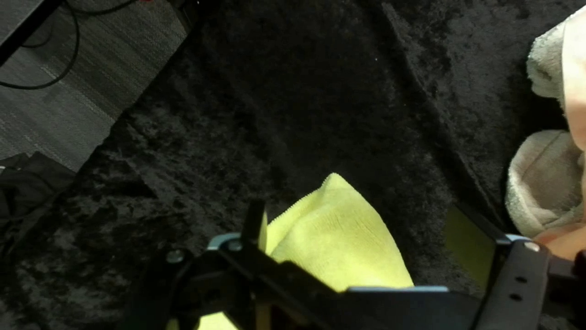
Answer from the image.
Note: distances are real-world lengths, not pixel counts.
Prompt: Straight-line distance, the spot at 15,201 to the spot at 482,235? No need to be exact.
Response: I'd say 1.28 m.

Prompt: How far is the spot at 247,85 from me, looking through this camera? No need to be exact.
Response: Around 0.24 m.

Prompt: How far into the scene is the spot at 498,123, counting from the camera? No need to be exact.
Response: 0.25 m from the camera.

Prompt: ok so the spot at 527,245 and the spot at 564,218, which one is further away from the camera in this shot
Response: I think the spot at 564,218.

Prompt: If I'm looking through this camera, how far away is the spot at 455,306? No need to be exact.
Response: That's 0.09 m.

Prompt: How far off is the spot at 527,245 from the spot at 455,306? No need to be exact.
Response: roughly 0.05 m

